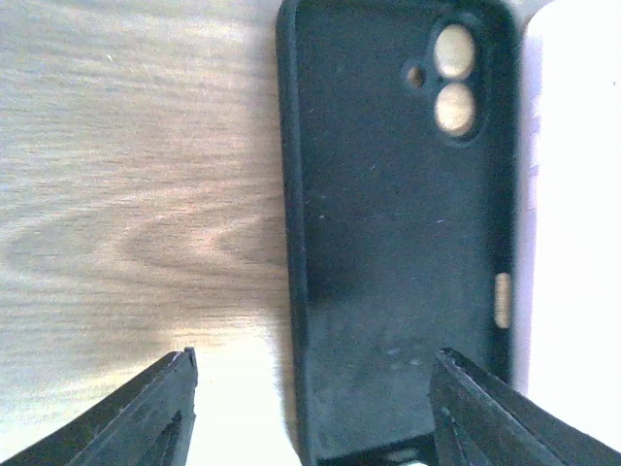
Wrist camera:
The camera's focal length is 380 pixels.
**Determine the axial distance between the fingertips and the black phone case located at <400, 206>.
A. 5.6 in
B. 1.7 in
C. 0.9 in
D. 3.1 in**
B. 1.7 in

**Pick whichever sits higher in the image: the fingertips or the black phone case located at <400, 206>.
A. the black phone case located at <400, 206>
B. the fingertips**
A. the black phone case located at <400, 206>

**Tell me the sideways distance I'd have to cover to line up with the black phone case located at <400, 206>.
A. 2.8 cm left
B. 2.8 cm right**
B. 2.8 cm right

